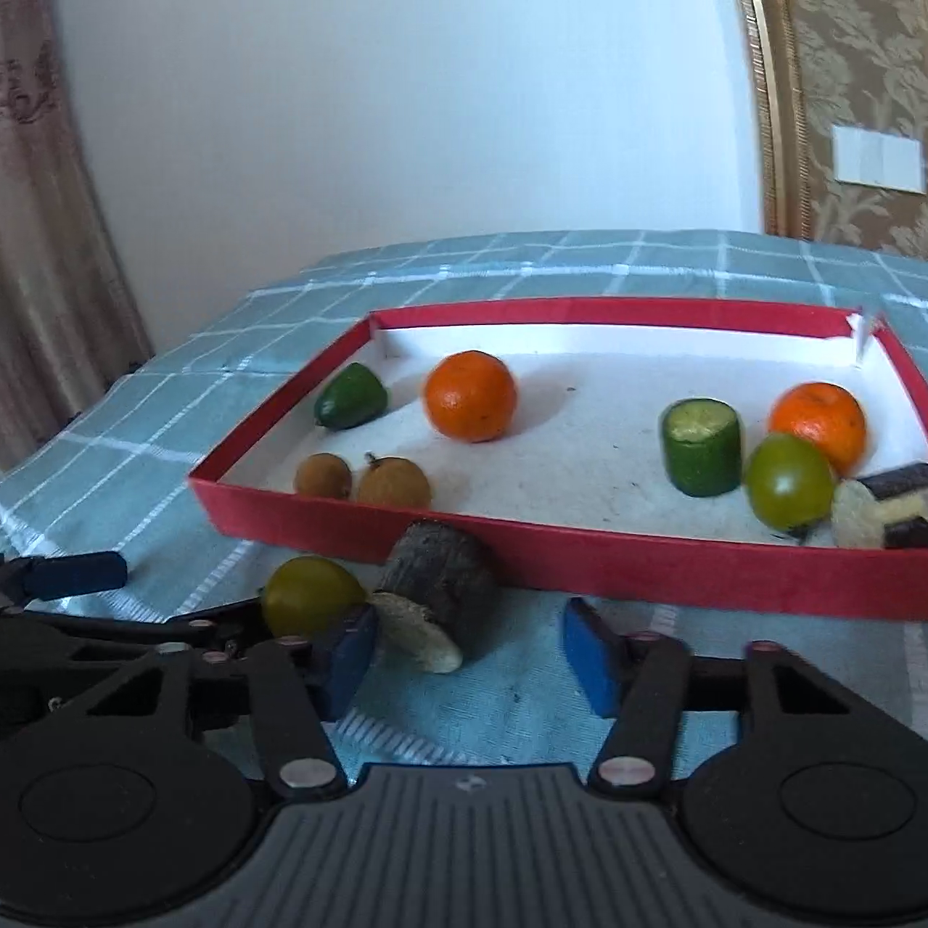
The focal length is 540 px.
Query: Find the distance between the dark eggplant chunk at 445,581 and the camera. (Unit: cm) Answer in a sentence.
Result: The depth of the dark eggplant chunk at 445,581 is 15.4 centimetres.
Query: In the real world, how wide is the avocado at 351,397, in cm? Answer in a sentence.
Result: The avocado at 351,397 measures 4.0 centimetres across.
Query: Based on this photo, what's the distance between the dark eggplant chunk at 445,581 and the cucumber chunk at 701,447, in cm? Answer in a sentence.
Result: Measured in 3D, the distance from the dark eggplant chunk at 445,581 to the cucumber chunk at 701,447 is 10.3 centimetres.
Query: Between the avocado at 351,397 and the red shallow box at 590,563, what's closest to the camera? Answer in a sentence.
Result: From the camera's viewpoint, the closer of the avocado at 351,397 and the red shallow box at 590,563 is the red shallow box.
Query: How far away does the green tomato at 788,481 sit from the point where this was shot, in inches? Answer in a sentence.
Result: Measured from the camera, the green tomato at 788,481 is 6.3 inches away.
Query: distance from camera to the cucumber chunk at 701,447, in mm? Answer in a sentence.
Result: Along the camera's viewing axis, the cucumber chunk at 701,447 is 182 millimetres out.
